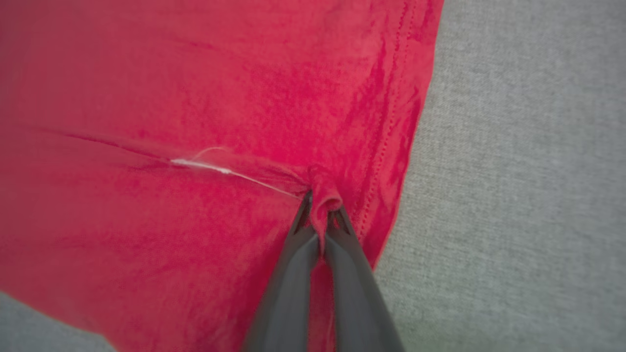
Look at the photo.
What depth would a depth sensor at the camera report for the garment near (195, 98), in millimeters? Format: JSON Answer: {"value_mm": 120}
Report the depth value at the spot at pixel (316, 12). Use millimeters. Format: JSON Answer: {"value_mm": 125}
What distance is the spot at pixel (286, 123) from the camera at, in millimeters? Format: JSON Answer: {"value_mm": 111}
